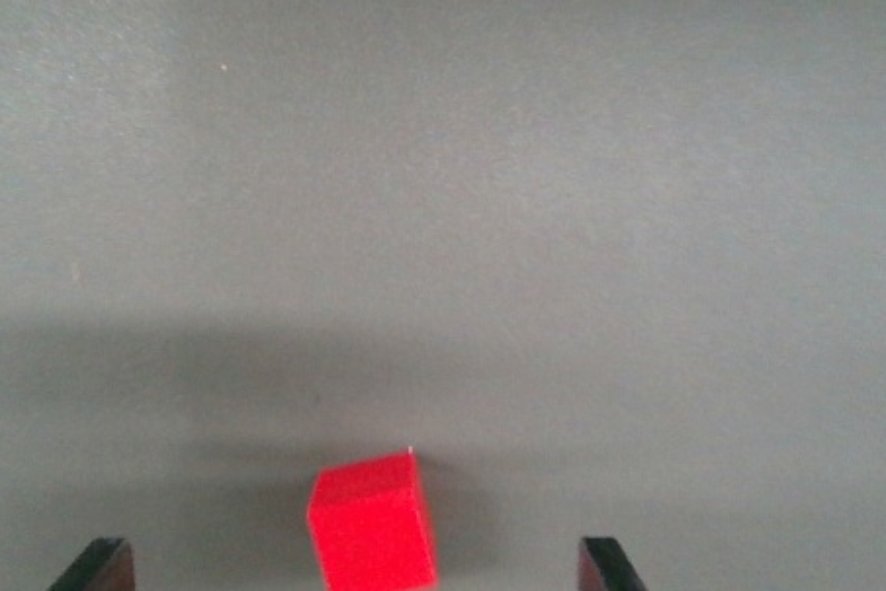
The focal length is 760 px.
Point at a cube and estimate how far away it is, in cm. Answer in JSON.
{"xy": [372, 533], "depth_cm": 22.8}
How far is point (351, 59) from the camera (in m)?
0.251
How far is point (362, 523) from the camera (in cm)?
22.8
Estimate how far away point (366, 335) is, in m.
0.261
